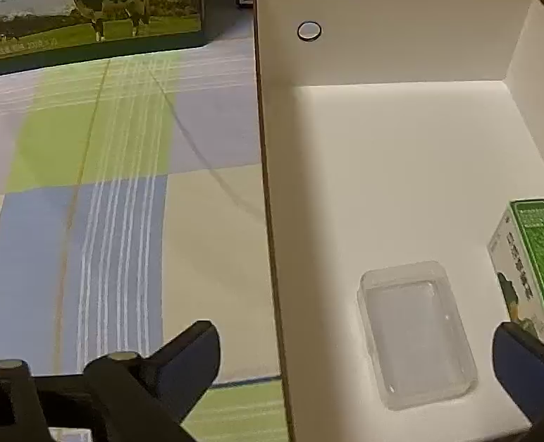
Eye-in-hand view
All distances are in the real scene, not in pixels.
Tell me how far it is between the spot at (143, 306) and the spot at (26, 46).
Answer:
approx 306 mm
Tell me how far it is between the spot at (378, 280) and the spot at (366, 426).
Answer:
approx 94 mm
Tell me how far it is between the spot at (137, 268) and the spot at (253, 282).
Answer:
approx 84 mm
